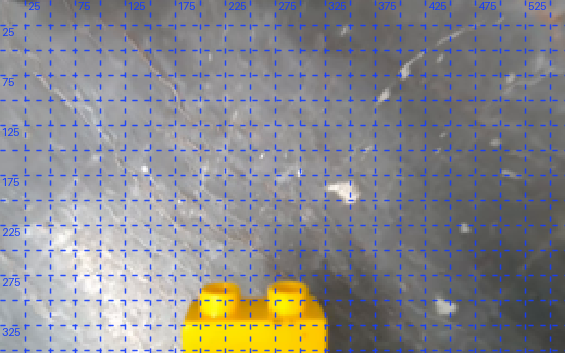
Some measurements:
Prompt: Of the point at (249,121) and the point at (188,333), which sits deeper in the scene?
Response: point at (249,121)

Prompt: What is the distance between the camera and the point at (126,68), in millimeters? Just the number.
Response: 150

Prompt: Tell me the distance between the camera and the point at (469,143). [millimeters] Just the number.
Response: 145

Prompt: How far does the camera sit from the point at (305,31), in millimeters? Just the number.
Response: 154

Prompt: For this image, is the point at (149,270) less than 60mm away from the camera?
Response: Nope.

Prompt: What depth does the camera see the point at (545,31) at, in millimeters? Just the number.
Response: 154

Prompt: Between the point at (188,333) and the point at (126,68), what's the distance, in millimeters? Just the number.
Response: 110

